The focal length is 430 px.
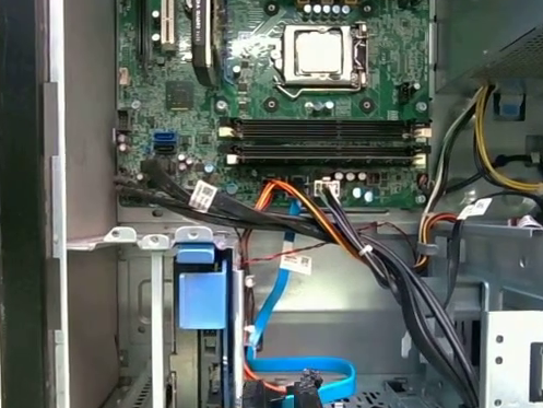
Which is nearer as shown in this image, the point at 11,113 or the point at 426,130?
the point at 11,113

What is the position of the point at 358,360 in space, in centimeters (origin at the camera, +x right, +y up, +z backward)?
(7.4, -13.2, -36.1)

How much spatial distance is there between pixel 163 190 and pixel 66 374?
0.133 metres

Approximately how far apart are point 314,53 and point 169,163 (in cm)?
13.9

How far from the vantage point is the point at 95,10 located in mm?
298

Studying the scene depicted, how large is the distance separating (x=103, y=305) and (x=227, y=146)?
0.489 feet

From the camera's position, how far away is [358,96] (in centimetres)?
34.7

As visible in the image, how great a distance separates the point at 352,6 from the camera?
1.133ft

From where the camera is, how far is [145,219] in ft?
1.127

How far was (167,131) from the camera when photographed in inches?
13.02

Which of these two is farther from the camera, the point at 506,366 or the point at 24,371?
the point at 506,366

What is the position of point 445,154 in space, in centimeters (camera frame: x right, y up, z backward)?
(13.6, 3.8, -34.8)

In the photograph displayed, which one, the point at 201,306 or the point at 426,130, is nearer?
the point at 201,306

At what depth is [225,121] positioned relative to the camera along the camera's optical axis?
321mm

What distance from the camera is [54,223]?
0.184 metres

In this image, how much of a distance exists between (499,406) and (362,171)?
0.622ft

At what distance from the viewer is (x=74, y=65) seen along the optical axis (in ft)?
0.854
